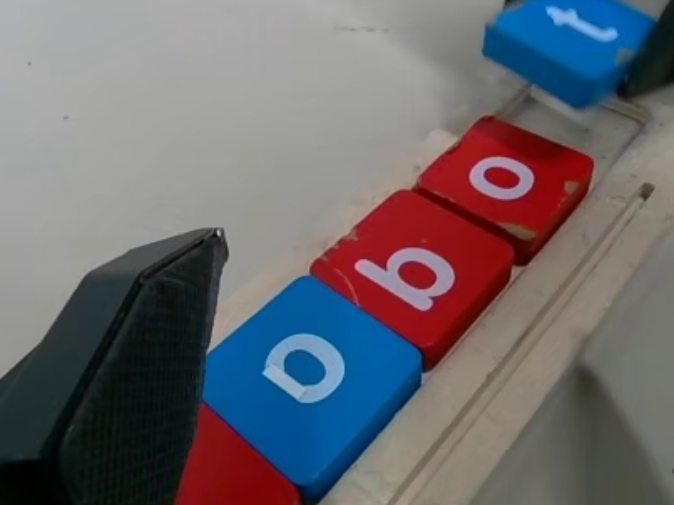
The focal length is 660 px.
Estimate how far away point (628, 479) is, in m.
0.11
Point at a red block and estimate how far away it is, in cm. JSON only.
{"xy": [422, 268], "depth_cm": 13.0}
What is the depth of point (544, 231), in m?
0.14
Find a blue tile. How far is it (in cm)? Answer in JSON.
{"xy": [310, 377], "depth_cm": 11.3}
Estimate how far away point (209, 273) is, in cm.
9.6
